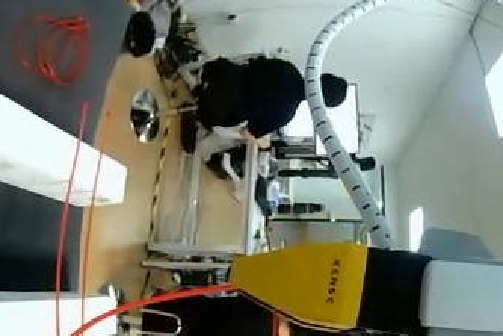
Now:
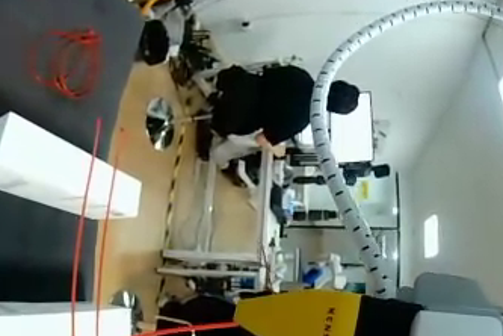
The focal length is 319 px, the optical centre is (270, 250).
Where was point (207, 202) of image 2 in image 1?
[192, 195]
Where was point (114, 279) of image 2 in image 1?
[98, 271]
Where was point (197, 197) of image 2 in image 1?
[182, 190]
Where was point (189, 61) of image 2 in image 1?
[175, 53]
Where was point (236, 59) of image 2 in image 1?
[221, 52]
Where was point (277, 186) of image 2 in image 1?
[262, 178]
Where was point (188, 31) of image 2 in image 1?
[174, 23]
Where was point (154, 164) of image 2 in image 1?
[139, 155]
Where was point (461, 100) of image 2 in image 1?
[447, 94]
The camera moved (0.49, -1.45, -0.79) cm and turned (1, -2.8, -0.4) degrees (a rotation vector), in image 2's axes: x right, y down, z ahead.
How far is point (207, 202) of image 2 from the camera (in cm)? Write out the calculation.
In image 1: (192, 195)
Lens distortion: small
Corrected for the turn = (192, 195) rotated by (-1, 2.8, 0.4) degrees = (209, 201)
Disparity in x = 209 - 207 = 2 px, too small to triangulate
Estimated depth ≈ 250.2 cm
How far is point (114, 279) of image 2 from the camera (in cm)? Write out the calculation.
In image 1: (98, 271)
Lens distortion: too large to triangulate
Estimated depth ≈ 166.0 cm
